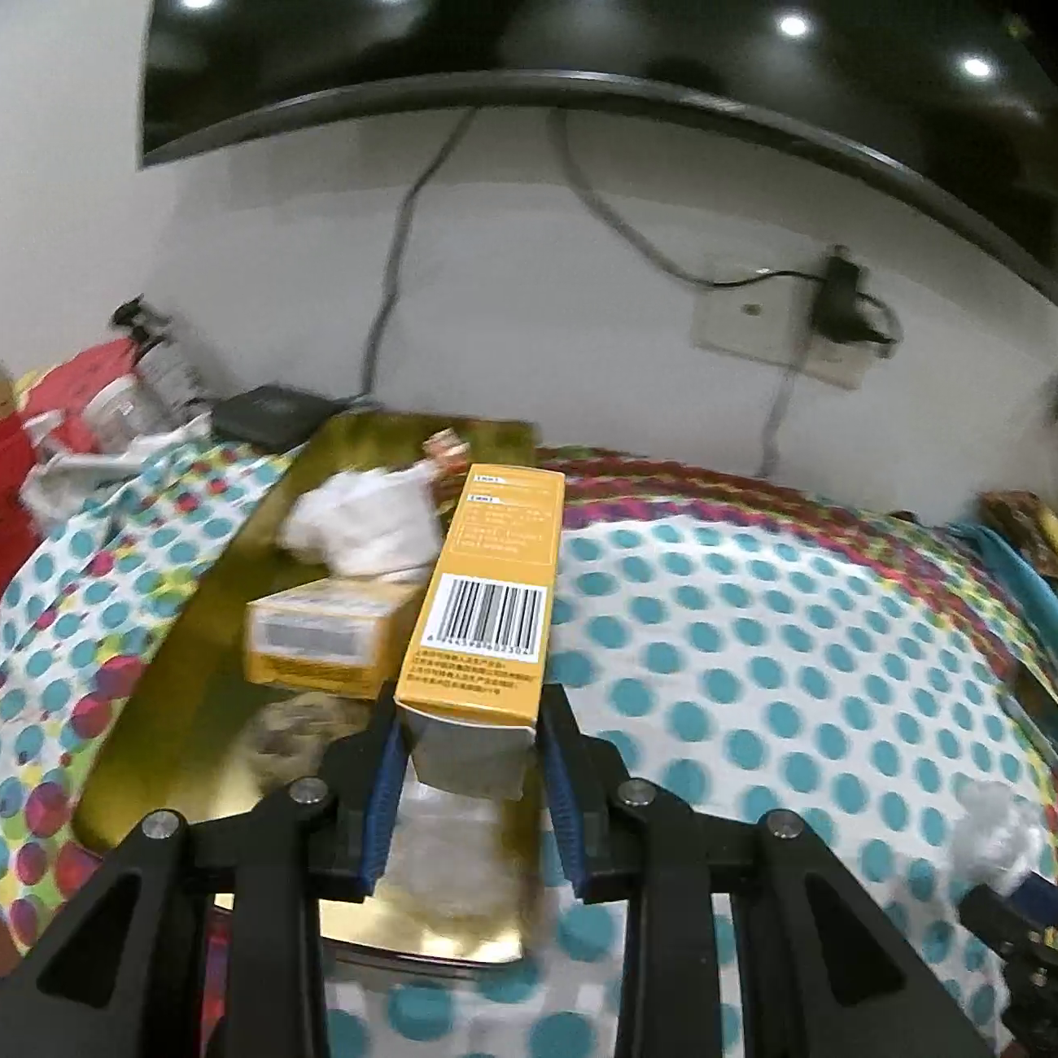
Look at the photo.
Prompt: From this photo, how wide is the barcode at (495, 618)?
Response: 26 mm

Prompt: Is it the barcode at (495, 618) or the gold tray at (169, 754) that's closer to the camera?
A. the gold tray B. the barcode
Response: B.

